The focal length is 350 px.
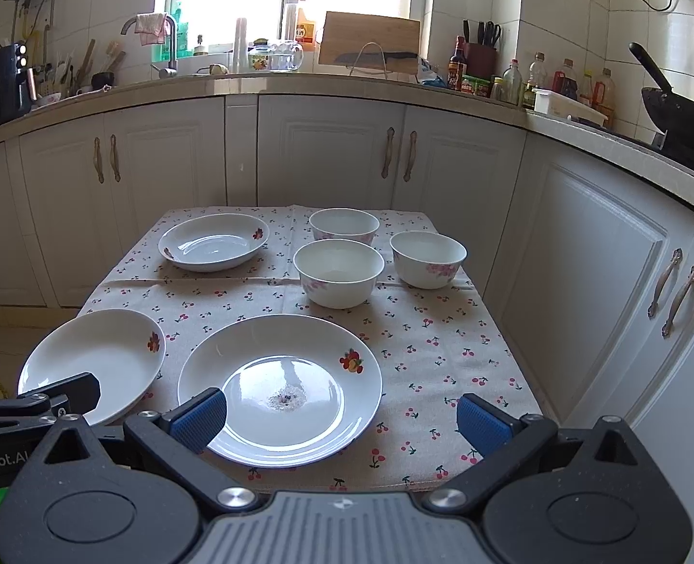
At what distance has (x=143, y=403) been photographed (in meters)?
0.291

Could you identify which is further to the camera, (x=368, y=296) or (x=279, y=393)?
(x=368, y=296)

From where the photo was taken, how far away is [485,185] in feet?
3.237

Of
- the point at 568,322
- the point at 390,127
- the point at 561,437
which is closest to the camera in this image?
the point at 561,437

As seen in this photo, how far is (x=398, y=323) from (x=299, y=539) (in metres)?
0.393

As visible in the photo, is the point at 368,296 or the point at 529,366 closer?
the point at 368,296

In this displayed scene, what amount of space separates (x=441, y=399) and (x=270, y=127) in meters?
0.797

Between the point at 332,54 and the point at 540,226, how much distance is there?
90.8 centimetres

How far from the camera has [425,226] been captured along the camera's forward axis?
0.708 meters

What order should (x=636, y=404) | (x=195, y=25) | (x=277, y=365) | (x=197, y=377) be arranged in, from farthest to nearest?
(x=195, y=25) > (x=636, y=404) > (x=277, y=365) > (x=197, y=377)

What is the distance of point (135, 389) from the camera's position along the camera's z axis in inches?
11.78

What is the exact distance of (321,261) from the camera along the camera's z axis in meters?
0.481

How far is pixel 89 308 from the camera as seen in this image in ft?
1.334

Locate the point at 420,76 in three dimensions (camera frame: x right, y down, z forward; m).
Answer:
(0.271, -0.762, 1.151)

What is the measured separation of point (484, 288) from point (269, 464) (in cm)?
111.2

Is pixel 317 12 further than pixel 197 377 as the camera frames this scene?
Yes

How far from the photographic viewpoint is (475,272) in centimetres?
115.5

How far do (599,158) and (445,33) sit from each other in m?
0.885

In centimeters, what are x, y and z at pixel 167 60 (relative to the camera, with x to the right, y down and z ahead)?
(-68.2, -87.3, 106.3)

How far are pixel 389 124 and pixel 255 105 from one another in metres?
0.352

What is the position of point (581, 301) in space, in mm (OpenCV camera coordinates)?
(544, 34, 703)

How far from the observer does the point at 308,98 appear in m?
0.829

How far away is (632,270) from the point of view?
0.545 m
